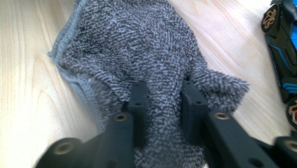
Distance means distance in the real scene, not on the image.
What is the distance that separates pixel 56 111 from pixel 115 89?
0.214ft

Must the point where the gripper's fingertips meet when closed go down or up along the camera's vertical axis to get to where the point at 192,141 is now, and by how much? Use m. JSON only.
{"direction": "down", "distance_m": 0.021}

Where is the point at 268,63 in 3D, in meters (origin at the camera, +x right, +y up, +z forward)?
(0.105, 0.018, 0.132)

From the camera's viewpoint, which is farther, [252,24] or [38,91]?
[252,24]

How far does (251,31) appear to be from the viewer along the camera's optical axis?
0.492 ft

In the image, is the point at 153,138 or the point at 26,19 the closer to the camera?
the point at 153,138

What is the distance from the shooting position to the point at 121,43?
95 millimetres

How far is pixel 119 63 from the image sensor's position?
0.095 metres

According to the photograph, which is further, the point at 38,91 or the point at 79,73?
the point at 38,91

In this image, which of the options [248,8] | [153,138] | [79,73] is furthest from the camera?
[248,8]

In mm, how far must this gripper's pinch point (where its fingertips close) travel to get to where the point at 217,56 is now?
68

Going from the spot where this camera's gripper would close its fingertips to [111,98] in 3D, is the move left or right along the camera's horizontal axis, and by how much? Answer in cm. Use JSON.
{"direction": "left", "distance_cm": 3.0}

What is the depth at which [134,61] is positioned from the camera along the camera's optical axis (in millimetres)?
93

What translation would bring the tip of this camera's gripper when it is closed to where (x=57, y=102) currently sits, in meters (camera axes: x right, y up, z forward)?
(-0.083, -0.009, 0.012)

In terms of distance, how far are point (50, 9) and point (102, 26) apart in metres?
0.138

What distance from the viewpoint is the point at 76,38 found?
10.0 cm

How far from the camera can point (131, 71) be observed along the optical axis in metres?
0.093

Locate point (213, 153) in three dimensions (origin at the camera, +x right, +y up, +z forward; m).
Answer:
(0.025, -0.027, 0.058)

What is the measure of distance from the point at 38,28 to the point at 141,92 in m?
0.164

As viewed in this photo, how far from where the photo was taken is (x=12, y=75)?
140mm

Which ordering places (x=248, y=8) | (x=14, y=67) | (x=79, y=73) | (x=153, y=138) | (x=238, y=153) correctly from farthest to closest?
(x=248, y=8)
(x=14, y=67)
(x=79, y=73)
(x=153, y=138)
(x=238, y=153)

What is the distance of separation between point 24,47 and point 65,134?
0.110m

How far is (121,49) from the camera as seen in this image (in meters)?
0.095

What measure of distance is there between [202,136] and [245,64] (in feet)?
0.316

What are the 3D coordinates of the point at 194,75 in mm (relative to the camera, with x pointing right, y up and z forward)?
(28, 5, 93)

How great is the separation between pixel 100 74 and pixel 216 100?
0.070 metres

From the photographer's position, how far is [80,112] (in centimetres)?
11.9
